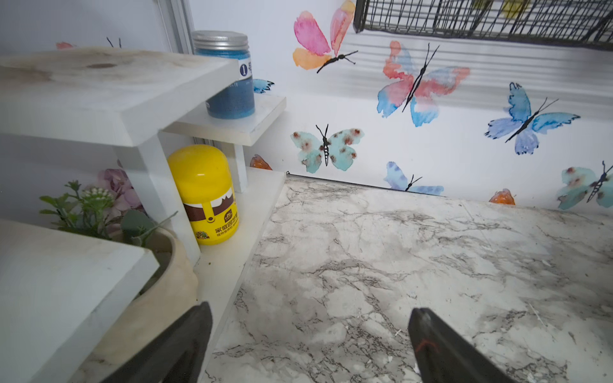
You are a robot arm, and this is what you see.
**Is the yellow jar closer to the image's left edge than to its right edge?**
yes

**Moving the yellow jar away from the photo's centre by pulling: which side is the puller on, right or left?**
left

